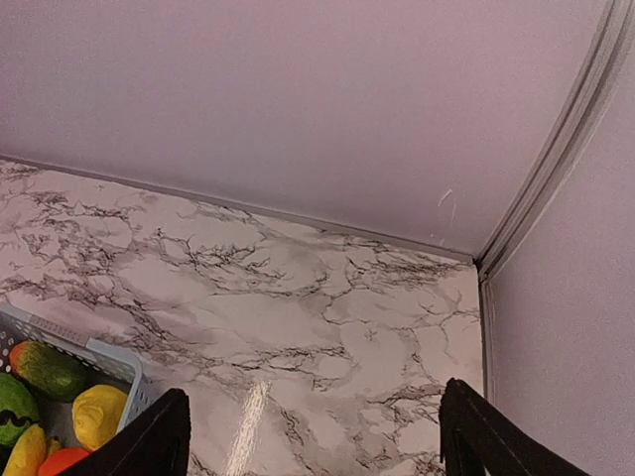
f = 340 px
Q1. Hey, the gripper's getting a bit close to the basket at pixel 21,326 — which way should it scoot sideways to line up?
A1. left

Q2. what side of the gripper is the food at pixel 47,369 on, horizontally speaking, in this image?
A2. left

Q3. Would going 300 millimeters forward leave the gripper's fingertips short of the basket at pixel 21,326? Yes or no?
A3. No.

